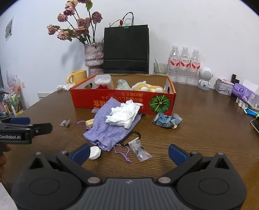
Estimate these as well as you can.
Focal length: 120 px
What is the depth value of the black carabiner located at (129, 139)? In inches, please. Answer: 10.4in
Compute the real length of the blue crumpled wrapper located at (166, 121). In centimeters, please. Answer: 7.5cm
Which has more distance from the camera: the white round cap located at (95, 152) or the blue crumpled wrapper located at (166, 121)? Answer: the blue crumpled wrapper
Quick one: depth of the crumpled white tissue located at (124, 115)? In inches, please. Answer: 10.7in
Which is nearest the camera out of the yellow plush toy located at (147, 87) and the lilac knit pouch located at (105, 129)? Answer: the lilac knit pouch
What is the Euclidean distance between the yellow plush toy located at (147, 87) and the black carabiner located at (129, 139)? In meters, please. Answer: 0.212m
